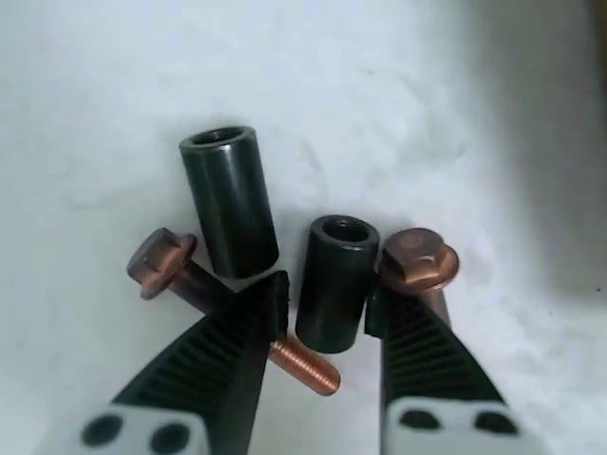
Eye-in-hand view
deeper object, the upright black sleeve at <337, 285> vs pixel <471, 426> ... upright black sleeve at <337, 285>
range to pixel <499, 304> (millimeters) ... 135
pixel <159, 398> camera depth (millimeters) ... 84
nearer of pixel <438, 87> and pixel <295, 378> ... pixel <438, 87>
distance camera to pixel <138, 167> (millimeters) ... 121
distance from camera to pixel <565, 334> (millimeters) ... 139
